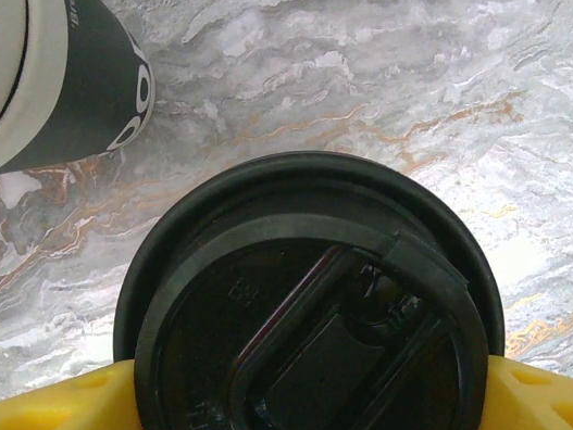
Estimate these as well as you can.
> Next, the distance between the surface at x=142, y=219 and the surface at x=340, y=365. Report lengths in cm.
16.0 cm
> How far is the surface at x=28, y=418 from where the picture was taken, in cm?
7.2 cm
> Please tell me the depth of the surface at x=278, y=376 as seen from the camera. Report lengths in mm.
79 mm
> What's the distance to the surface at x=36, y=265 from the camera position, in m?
0.220 m
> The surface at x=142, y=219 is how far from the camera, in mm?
214 mm
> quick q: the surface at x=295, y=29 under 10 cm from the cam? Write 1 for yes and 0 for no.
0
